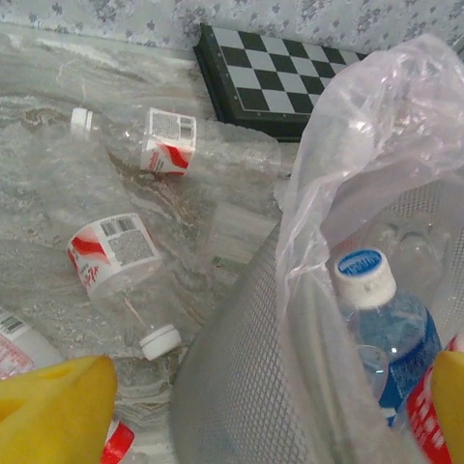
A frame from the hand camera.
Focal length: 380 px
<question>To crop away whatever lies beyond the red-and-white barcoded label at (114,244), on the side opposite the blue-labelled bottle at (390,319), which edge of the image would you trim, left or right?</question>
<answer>left</answer>
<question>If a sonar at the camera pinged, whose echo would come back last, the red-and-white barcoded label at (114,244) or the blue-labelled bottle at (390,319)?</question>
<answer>the red-and-white barcoded label</answer>
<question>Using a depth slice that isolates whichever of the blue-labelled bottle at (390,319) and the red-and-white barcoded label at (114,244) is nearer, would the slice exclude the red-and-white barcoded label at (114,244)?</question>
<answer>yes</answer>
